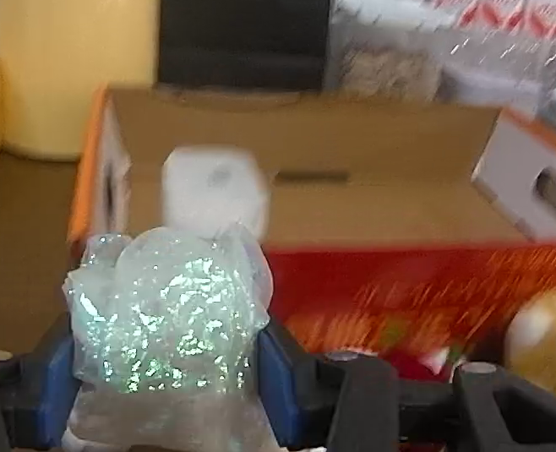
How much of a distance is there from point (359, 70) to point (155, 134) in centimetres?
25.1

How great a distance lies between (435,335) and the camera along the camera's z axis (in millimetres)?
293

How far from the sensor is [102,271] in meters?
0.134

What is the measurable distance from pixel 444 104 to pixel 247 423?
1.315 feet

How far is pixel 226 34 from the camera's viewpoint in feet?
1.954

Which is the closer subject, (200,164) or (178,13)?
(200,164)

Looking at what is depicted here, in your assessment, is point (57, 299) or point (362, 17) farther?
point (362, 17)

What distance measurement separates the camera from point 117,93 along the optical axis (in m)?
0.431

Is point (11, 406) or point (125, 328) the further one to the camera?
point (125, 328)

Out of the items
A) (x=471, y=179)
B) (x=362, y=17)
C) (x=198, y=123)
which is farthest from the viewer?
(x=362, y=17)

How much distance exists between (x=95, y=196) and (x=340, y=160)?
0.251 meters

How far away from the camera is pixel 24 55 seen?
17.43 inches

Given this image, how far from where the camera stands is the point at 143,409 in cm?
13.2

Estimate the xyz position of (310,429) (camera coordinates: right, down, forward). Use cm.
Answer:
(0.6, 3.5, 10.5)

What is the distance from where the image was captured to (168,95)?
44.0cm

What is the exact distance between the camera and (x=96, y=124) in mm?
349

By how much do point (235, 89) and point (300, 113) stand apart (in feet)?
0.559

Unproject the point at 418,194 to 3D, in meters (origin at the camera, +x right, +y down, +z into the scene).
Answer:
(0.113, -0.024, 0.496)

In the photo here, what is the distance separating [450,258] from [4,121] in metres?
0.373

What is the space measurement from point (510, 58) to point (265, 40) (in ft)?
1.015

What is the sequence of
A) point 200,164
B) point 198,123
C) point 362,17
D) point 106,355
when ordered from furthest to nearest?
point 362,17 → point 198,123 → point 200,164 → point 106,355

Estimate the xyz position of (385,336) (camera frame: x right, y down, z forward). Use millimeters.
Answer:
(50, 51, 287)

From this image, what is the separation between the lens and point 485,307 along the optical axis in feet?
0.956
